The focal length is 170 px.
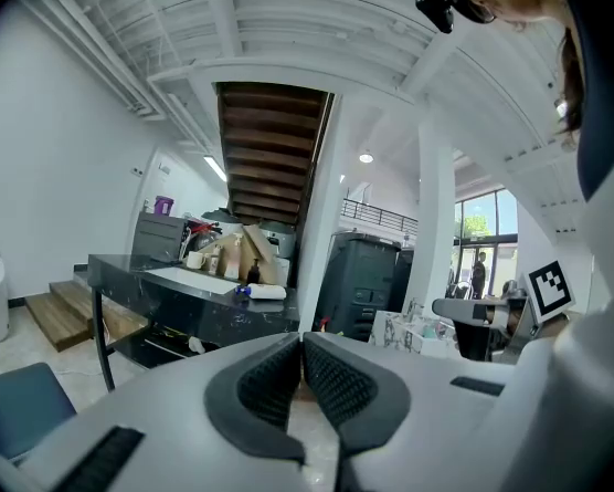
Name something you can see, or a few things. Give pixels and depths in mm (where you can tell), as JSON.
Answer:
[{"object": "stair", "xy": [273, 135], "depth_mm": 1913}, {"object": "white beamed ceiling", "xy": [300, 27]}, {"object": "window", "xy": [482, 219]}]

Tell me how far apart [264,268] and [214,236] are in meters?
0.595

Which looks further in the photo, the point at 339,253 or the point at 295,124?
the point at 295,124

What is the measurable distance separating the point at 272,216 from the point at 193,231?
1.957 metres

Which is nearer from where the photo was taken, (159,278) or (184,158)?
(159,278)

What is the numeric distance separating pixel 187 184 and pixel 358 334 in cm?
402.8

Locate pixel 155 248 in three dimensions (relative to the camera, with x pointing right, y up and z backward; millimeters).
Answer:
(-1175, -6, -1016)

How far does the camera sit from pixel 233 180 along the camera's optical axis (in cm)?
248.2

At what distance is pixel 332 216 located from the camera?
4.143ft

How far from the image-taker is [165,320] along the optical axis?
0.452 m

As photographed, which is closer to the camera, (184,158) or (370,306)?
(370,306)

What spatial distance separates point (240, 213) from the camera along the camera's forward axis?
9.620 ft

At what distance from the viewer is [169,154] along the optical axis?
2259 mm

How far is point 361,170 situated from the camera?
4.159 metres

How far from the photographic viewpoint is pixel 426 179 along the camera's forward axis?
1300 millimetres

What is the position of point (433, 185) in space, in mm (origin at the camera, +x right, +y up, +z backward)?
(1086, 529, -1210)

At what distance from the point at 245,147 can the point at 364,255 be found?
6.973 feet

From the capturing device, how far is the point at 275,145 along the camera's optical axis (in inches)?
77.76
